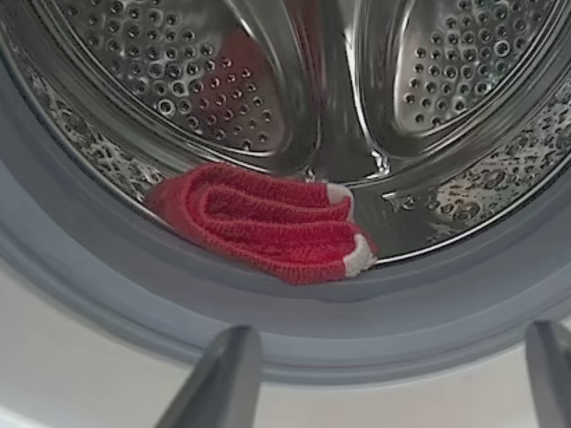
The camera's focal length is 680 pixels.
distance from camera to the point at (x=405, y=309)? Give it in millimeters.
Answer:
The camera sees the point at (x=405, y=309) at a depth of 280 millimeters.
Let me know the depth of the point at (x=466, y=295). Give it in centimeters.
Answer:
The point at (x=466, y=295) appears at a camera distance of 28.2 centimeters.
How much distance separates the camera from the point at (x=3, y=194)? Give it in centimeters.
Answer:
From the viewpoint of this photo, the point at (x=3, y=194) is 22.9 centimeters away.
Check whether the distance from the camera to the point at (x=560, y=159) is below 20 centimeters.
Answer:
no
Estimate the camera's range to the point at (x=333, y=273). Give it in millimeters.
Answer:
The point at (x=333, y=273) appears at a camera distance of 288 millimeters.
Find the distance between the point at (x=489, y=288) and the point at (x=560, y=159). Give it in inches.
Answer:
The distance of the point at (x=489, y=288) from the point at (x=560, y=159) is about 2.7 inches.
